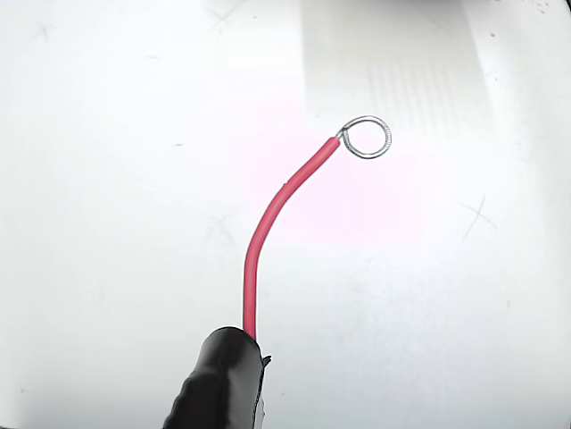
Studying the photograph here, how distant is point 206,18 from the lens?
11.95 inches

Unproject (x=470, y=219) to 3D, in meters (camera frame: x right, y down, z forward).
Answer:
(0.072, 0.001, 0.255)

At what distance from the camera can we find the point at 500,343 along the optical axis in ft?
0.762

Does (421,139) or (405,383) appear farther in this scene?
(421,139)

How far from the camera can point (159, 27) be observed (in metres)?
0.301

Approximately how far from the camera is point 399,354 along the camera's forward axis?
0.758ft

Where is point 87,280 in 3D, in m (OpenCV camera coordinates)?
(-0.089, 0.026, 0.240)

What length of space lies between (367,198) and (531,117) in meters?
0.096

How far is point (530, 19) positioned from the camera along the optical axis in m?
0.310

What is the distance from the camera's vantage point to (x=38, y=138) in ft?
0.887

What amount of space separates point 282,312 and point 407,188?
76mm

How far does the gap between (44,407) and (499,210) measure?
0.690ft

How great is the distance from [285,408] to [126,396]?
0.204ft

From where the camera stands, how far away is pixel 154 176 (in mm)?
262

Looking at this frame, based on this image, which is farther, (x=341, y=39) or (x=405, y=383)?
(x=341, y=39)

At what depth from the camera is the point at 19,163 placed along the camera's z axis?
265 mm

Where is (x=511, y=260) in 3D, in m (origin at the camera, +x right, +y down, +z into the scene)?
(0.089, 0.018, 0.247)

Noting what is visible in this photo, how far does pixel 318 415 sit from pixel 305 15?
19.7 centimetres

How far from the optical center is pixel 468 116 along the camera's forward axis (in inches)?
10.95

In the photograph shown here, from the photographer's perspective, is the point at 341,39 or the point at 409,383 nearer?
the point at 409,383

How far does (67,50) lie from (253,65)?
0.340ft
